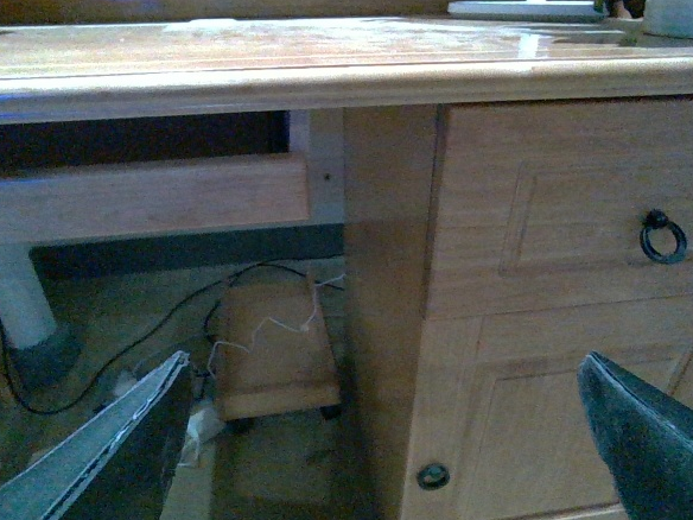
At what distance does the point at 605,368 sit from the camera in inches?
3.68

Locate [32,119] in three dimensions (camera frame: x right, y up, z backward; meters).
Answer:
(-0.192, 0.086, -0.285)

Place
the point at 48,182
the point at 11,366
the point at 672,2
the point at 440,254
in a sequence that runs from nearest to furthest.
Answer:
1. the point at 48,182
2. the point at 440,254
3. the point at 672,2
4. the point at 11,366

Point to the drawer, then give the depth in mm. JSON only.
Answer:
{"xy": [580, 198], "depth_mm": 395}

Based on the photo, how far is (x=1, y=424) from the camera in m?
1.054

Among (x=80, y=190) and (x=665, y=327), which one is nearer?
(x=80, y=190)

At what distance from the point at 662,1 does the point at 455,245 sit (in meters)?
0.362

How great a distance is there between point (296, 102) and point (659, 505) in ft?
0.936

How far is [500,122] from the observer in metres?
0.348

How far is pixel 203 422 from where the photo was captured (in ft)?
3.468

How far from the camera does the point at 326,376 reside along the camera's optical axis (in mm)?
1068

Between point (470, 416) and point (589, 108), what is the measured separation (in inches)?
13.51

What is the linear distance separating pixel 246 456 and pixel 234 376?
175 mm

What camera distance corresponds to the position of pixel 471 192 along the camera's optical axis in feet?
1.233

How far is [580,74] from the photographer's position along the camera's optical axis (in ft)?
1.098

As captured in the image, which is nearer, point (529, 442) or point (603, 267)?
point (603, 267)

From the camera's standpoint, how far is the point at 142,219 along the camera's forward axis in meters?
0.330

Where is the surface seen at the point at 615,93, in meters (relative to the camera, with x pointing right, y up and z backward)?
(0.198, 0.123, -0.347)
